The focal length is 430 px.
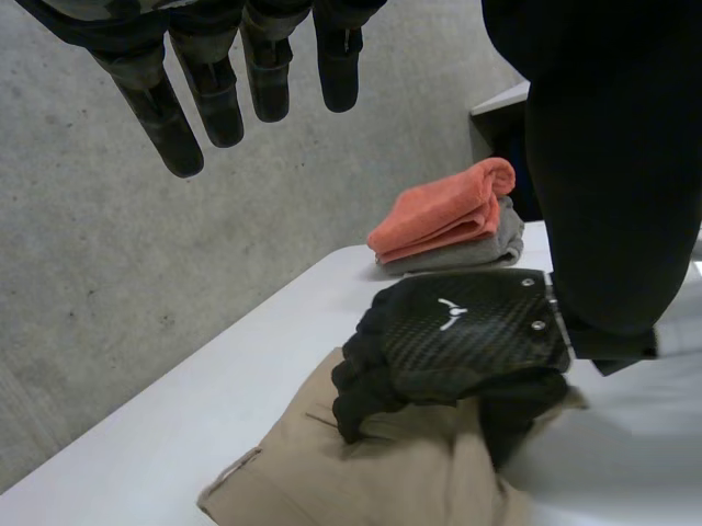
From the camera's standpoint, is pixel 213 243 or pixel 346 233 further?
pixel 346 233

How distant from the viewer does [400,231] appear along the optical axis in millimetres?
642

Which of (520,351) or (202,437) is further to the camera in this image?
(202,437)

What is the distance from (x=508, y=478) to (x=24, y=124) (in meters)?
0.687

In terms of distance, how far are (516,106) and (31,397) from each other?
181.6cm

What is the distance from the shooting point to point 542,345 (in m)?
0.229

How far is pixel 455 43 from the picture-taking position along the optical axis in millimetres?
1630

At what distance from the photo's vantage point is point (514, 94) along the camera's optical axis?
167.7cm

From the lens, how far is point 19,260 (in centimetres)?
54.7

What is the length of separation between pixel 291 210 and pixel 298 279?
15.1cm

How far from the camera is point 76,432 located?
23.02 inches

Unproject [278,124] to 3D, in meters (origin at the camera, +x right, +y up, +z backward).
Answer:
(-0.156, 0.300, -0.904)

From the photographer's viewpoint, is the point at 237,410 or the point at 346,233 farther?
the point at 346,233

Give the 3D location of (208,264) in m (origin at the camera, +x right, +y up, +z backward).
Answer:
(-0.252, 0.004, -0.759)

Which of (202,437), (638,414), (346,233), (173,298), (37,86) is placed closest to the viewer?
(638,414)

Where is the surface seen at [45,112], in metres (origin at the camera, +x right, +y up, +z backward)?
(-0.415, 0.210, -0.578)

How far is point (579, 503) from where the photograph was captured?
26.6cm

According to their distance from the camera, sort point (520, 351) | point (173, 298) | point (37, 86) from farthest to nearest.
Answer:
point (173, 298), point (37, 86), point (520, 351)

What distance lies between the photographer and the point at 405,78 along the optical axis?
1324 millimetres

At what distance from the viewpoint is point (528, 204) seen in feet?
5.959

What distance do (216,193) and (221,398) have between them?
391 millimetres

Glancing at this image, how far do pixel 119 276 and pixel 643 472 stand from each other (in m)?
0.660

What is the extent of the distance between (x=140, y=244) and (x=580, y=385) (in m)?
0.621
